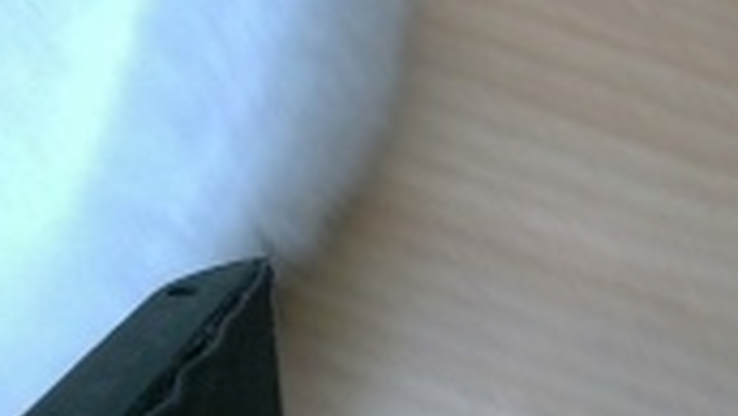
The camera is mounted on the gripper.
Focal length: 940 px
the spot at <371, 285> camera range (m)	0.160
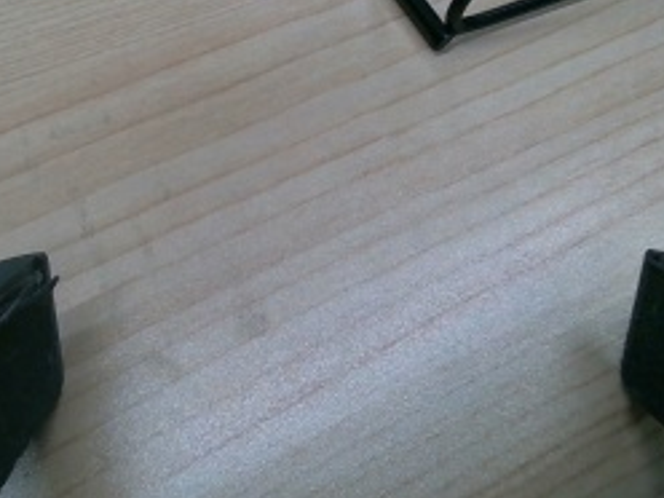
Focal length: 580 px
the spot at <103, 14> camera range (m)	0.131
